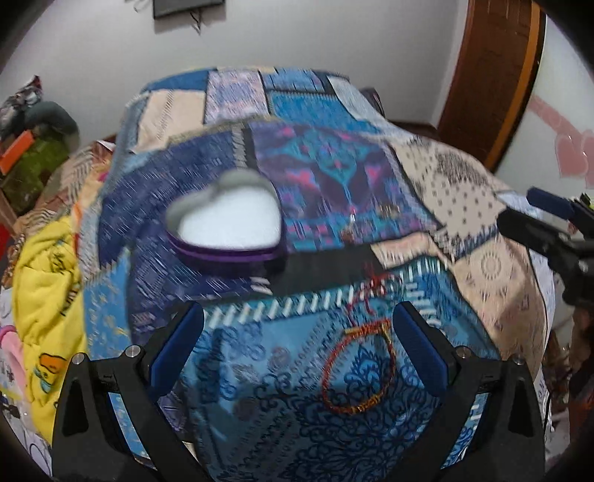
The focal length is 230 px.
- What distance separates the spot at pixel [259, 206] from the camera? Reply in plain English.
- Maybe 7.3 inches.
- If I drew a straight line from the bed at [482, 230] to the spot at pixel [459, 106], how long would it be? Reply in plain English.
- Somewhere around 79.8 inches.
- Please report how much more distance separates the camera from the bed at [482, 230] than from the spot at pixel [256, 294]. Reply in plain English.
- by 1.4 inches
- how much further is the spot at pixel [459, 106] than the spot at pixel [247, 163] from the cam
Reply in plain English.
- Roughly 43.9 inches farther from the camera.
- How much is the distance from the spot at pixel [200, 60] to the spot at pixel [256, 294]? Reply in plain English.
- Around 56.3 inches.
- Does the camera see the spot at pixel [183, 125] from a shorter distance than the spot at pixel [200, 60]?
- Yes
